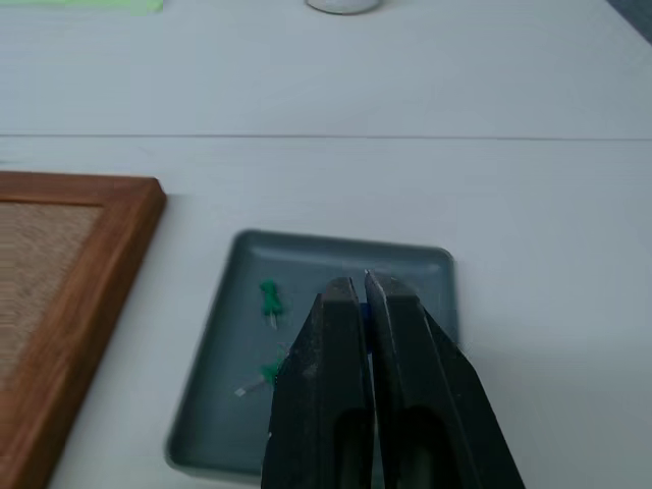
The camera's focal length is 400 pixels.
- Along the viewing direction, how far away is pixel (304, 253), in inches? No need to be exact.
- 7 inches
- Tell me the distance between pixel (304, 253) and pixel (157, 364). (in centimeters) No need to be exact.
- 8 centimeters
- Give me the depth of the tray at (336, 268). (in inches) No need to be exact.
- 7 inches
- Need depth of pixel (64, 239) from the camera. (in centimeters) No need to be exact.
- 18 centimeters
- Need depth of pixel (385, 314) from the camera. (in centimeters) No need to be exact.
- 7 centimeters
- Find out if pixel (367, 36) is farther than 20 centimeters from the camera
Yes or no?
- yes
